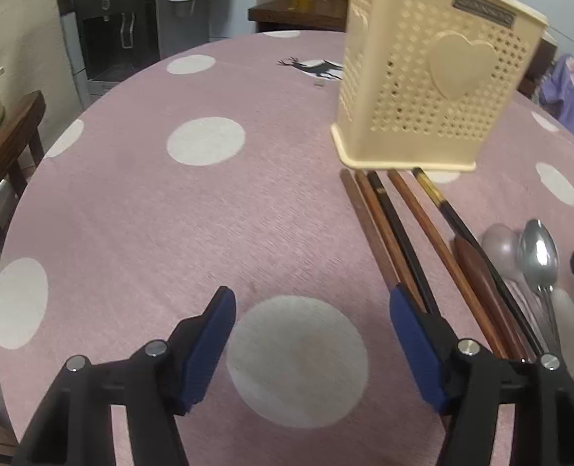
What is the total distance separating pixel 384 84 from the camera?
165 mm

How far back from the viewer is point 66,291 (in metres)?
0.147

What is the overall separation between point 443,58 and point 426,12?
0.034 metres

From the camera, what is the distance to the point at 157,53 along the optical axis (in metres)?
0.609

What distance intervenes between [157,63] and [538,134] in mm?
565

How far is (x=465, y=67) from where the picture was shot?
14.7 cm

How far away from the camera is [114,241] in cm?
17.2

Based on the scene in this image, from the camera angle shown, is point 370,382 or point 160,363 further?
point 370,382

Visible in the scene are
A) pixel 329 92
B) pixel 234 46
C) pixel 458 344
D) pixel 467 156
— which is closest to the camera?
pixel 458 344

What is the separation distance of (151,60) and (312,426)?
0.806 metres

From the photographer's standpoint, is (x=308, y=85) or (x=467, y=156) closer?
(x=467, y=156)

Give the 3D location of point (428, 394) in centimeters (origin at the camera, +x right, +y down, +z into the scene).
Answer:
(3.7, 4.5, 6.5)

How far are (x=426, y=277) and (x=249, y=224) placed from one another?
113 mm

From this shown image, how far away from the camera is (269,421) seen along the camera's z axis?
0.384 feet

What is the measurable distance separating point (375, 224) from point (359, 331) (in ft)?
0.244

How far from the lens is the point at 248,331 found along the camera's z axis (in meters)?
0.144

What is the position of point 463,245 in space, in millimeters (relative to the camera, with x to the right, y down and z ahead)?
(112, 10, 167)

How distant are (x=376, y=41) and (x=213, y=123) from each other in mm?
164

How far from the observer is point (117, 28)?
0.555m

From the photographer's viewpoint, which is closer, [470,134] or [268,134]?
[470,134]

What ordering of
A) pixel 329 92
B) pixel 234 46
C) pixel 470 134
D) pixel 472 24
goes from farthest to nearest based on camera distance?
pixel 234 46
pixel 329 92
pixel 470 134
pixel 472 24

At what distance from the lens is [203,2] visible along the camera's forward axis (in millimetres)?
649

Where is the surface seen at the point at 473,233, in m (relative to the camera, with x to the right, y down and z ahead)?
(0.134, 0.002, 0.185)
